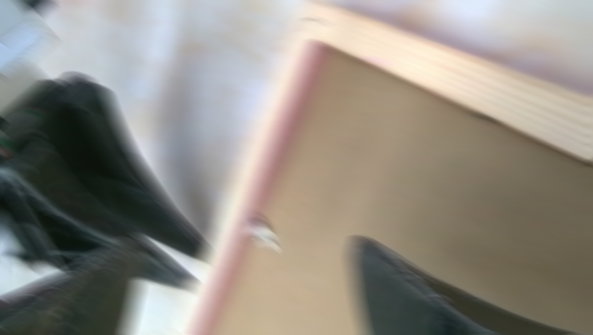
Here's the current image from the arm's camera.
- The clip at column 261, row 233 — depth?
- Estimated at 23.6 centimetres.
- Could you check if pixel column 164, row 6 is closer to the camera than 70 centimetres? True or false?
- true
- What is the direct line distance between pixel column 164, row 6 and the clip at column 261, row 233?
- About 19.1 centimetres, straight-line.
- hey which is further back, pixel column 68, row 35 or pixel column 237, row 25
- Farther: pixel column 68, row 35
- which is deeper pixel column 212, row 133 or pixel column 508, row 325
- I think pixel column 212, row 133.
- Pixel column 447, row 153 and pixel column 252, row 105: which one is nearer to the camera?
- That would be pixel column 447, row 153.
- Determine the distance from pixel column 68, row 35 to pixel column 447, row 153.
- approx 43.6 centimetres
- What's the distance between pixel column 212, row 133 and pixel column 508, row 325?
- They're about 21.8 centimetres apart.
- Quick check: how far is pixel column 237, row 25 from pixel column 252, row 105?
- roughly 5.2 centimetres
